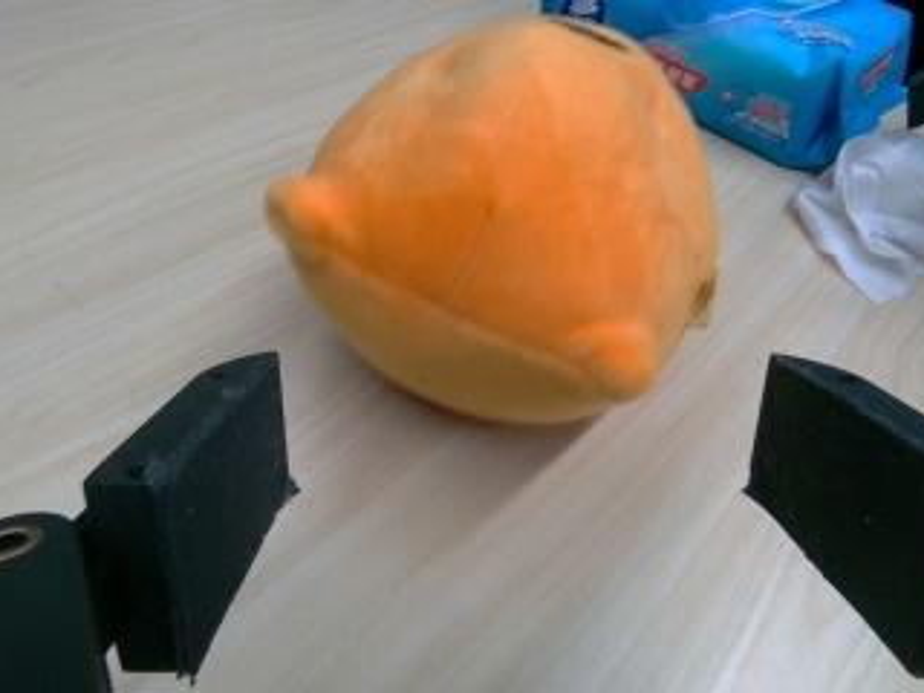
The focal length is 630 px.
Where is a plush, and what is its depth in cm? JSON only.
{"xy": [492, 223], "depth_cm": 15.0}
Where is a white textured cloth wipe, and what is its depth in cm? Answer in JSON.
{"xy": [899, 212], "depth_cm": 30.4}
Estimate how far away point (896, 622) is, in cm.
7.2
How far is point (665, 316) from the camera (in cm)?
16.4
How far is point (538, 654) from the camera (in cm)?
16.8
